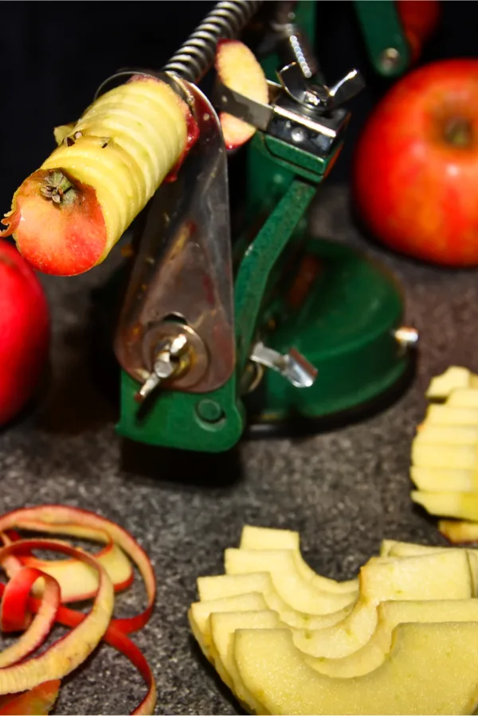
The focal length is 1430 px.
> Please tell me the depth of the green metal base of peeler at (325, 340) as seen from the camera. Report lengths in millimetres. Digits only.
573
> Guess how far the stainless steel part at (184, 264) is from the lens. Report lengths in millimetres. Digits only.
468
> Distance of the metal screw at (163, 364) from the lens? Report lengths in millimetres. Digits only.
475
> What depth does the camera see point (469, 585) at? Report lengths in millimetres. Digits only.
476
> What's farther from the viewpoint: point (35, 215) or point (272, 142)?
point (272, 142)
